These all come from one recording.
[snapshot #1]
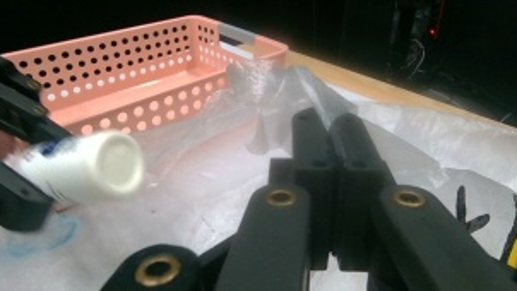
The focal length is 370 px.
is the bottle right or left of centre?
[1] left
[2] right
[1]
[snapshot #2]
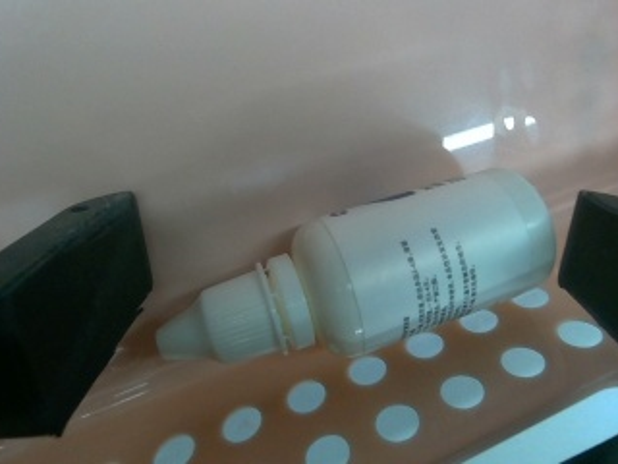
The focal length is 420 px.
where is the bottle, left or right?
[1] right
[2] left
[1]
